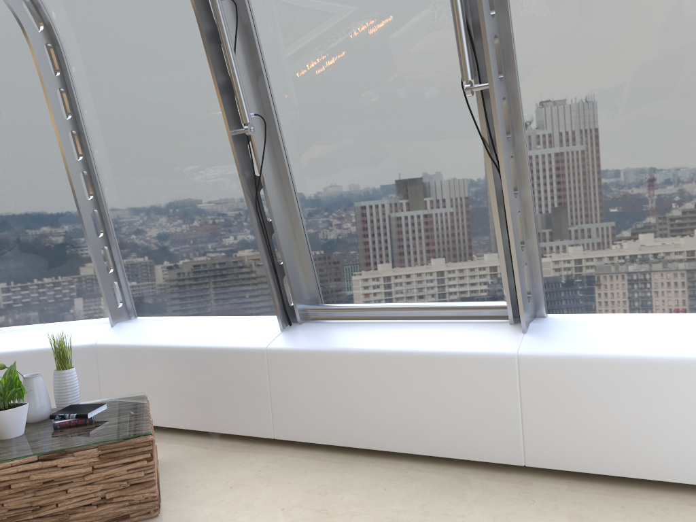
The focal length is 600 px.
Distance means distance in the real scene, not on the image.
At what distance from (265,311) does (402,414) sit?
1.43m

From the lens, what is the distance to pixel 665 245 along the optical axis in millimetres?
3043

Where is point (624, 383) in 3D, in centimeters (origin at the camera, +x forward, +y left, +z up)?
(281, -129, -57)

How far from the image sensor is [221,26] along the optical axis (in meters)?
3.31

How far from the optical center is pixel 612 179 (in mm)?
3036

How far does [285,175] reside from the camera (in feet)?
12.5

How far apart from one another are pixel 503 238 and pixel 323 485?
161 cm

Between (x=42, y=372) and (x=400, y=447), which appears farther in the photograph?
(x=42, y=372)

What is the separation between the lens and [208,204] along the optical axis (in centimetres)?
421

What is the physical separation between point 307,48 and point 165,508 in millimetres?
2601

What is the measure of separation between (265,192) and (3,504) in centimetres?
208

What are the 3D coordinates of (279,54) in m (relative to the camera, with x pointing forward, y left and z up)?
(3.56, 0.41, 1.22)

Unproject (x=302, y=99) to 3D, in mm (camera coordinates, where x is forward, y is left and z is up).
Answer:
(3605, 274, 965)

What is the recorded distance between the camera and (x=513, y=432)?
121 inches

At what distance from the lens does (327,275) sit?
4000 millimetres

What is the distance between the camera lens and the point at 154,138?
165 inches

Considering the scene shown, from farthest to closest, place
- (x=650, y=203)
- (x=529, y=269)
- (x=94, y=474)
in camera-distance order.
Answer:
(x=529, y=269)
(x=650, y=203)
(x=94, y=474)

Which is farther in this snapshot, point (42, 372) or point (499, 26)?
point (42, 372)

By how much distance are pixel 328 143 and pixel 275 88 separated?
463 millimetres

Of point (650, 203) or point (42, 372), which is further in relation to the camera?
point (42, 372)

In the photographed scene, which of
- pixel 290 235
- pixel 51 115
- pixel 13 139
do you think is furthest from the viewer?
pixel 13 139

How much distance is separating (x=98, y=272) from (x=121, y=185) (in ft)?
2.24

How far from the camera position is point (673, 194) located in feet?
9.65
